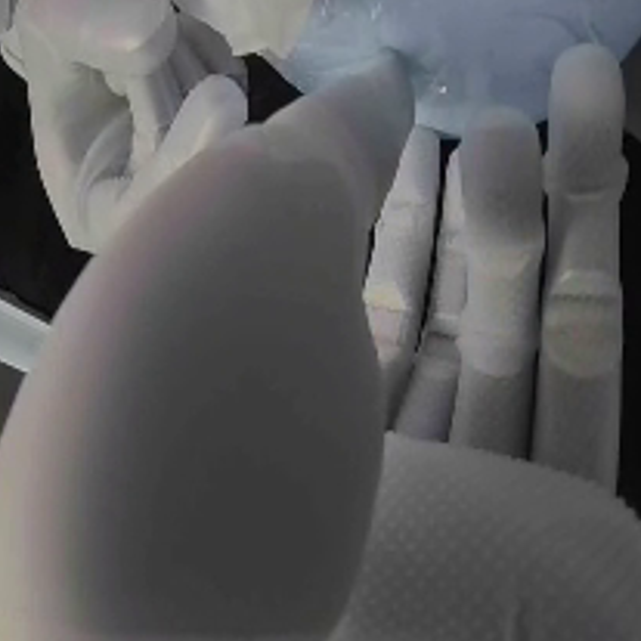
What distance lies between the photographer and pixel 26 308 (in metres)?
1.29

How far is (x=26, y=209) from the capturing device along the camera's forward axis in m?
1.07

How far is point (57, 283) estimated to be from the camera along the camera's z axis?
126.7 cm

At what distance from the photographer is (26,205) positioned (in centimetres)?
105.9

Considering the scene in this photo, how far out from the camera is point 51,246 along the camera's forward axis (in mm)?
1171
